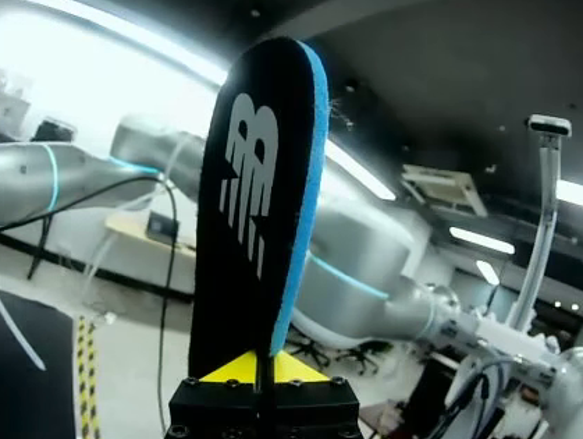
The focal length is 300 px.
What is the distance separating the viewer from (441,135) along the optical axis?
3417mm

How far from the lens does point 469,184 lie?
284.5 centimetres

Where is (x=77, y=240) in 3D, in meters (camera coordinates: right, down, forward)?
(-2.154, 0.179, 2.394)

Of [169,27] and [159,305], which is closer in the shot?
[169,27]

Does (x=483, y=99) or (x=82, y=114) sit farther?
(x=483, y=99)

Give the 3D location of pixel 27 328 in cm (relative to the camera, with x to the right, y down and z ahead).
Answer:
(-67.7, 26.9, 48.6)

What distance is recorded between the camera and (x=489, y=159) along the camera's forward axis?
126.62 inches

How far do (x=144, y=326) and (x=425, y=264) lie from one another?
4991 mm

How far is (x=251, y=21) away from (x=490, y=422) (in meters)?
3.59

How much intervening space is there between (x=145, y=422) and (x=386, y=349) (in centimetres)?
389.4

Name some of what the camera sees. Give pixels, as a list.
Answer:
- insole (258, 204)

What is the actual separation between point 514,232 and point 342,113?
3382 millimetres

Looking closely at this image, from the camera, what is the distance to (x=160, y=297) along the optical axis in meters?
3.04

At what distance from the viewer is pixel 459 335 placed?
0.51 metres

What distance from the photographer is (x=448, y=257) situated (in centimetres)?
567.0

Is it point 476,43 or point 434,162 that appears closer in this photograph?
point 476,43

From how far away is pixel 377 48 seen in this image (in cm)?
255.3

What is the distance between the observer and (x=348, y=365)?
342.8 cm
